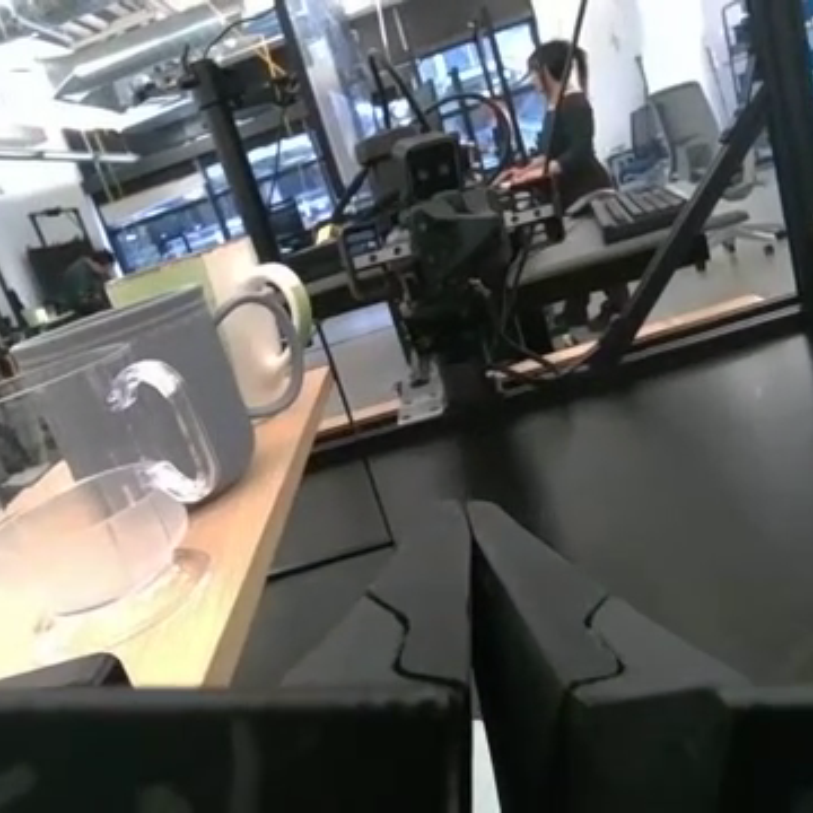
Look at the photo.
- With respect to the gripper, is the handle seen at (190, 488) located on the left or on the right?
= left
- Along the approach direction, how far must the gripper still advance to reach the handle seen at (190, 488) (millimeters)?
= 109
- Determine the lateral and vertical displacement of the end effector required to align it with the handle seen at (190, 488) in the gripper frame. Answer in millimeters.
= left by 75, down by 44
